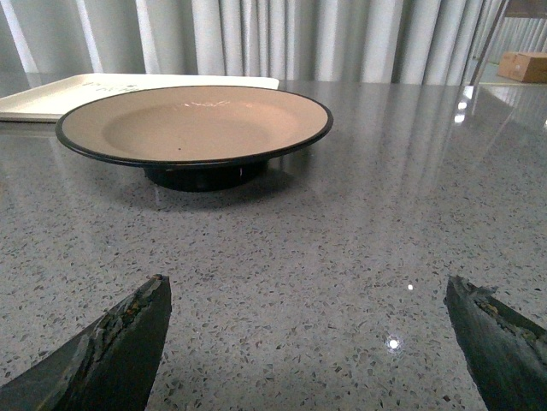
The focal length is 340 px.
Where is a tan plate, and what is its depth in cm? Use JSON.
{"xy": [193, 124], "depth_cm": 34.9}
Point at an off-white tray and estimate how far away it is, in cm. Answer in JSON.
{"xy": [51, 95], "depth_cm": 53.2}
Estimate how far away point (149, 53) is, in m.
0.67
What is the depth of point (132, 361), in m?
0.08
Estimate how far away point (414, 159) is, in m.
0.34
